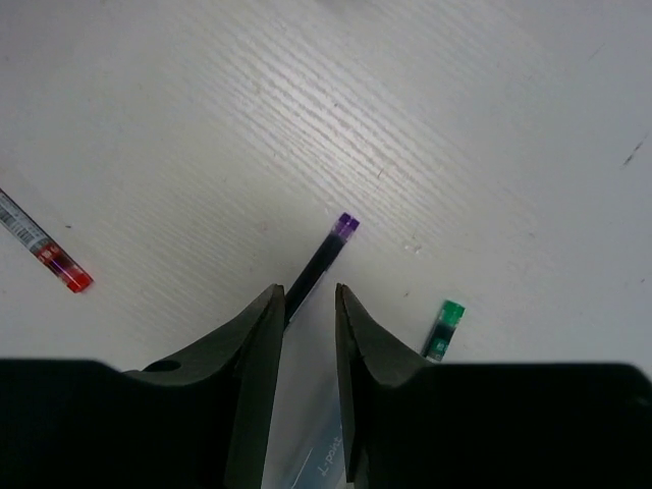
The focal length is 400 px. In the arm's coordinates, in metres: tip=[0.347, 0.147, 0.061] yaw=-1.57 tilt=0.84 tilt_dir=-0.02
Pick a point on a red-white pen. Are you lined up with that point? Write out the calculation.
Red-white pen: at (46, 255)
Where the gripper would land if lowered vertically: (311, 280)
Offset right in the picture ≈ -0.125 m
Offset up in the picture ≈ 0.011 m
Picture right, in the arm's axes = (cos(yaw), sin(yaw)) = (cos(-1.57), sin(-1.57)) = (0.001, -1.000)
Picture up, in the arm's axes = (-sin(yaw), cos(yaw)) = (1.000, 0.001)
Move = offset right × picture right + offset up × picture up = -0.125 × (0.001, -1.000) + 0.011 × (1.000, 0.001) = (0.011, 0.125) m
New position = tip + move = (0.347, 0.147) + (0.011, 0.125) = (0.358, 0.272) m
Length of the move = √(0.011² + 0.125²) = 0.125 m
Lined up (within 0.02 m)? 0.125 ≥ 0.02, so no
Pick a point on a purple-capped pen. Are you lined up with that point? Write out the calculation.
Purple-capped pen: at (328, 253)
Where the gripper would land if lowered vertically: (311, 280)
Offset right in the picture ≈ 0.008 m
Offset up in the picture ≈ 0.013 m
Picture right, in the arm's axes = (cos(yaw), sin(yaw)) = (cos(-1.57), sin(-1.57)) = (0.001, -1.000)
Picture up, in the arm's axes = (-sin(yaw), cos(yaw)) = (1.000, 0.001)
Move = offset right × picture right + offset up × picture up = 0.008 × (0.001, -1.000) + 0.013 × (1.000, 0.001) = (0.013, -0.008) m
New position = tip + move = (0.347, 0.147) + (0.013, -0.008) = (0.360, 0.139) m
Length of the move = √(0.013² + (-0.008)²) = 0.015 m
Lined up (within 0.02 m)? 0.015 < 0.02, so yes
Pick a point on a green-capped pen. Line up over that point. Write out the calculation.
Green-capped pen: at (444, 326)
Where the gripper would land if lowered vertically: (311, 280)
Offset right in the picture ≈ 0.066 m
Offset up in the picture ≈ -0.023 m
Picture right, in the arm's axes = (cos(yaw), sin(yaw)) = (cos(-1.57), sin(-1.57)) = (0.001, -1.000)
Picture up, in the arm's axes = (-sin(yaw), cos(yaw)) = (1.000, 0.001)
Move = offset right × picture right + offset up × picture up = 0.066 × (0.001, -1.000) + (-0.023) × (1.000, 0.001) = (-0.023, -0.066) m
New position = tip + move = (0.347, 0.147) + (-0.023, -0.066) = (0.324, 0.081) m
Length of the move = √((-0.023)² + (-0.066)²) = 0.070 m
Lined up already (within 0.02 m)? 0.070 ≥ 0.02, so no
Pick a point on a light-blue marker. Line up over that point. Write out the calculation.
Light-blue marker: at (320, 460)
Where the gripper would land if lowered vertically: (311, 280)
Offset right in the picture ≈ 0.005 m
Offset up in the picture ≈ -0.089 m
Picture right, in the arm's axes = (cos(yaw), sin(yaw)) = (cos(-1.57), sin(-1.57)) = (0.001, -1.000)
Picture up, in the arm's axes = (-sin(yaw), cos(yaw)) = (1.000, 0.001)
Move = offset right × picture right + offset up × picture up = 0.005 × (0.001, -1.000) + (-0.089) × (1.000, 0.001) = (-0.089, -0.005) m
New position = tip + move = (0.347, 0.147) + (-0.089, -0.005) = (0.258, 0.142) m
Length of the move = √((-0.089)² + (-0.005)²) = 0.089 m
Lined up already (within 0.02 m)? 0.089 ≥ 0.02, so no
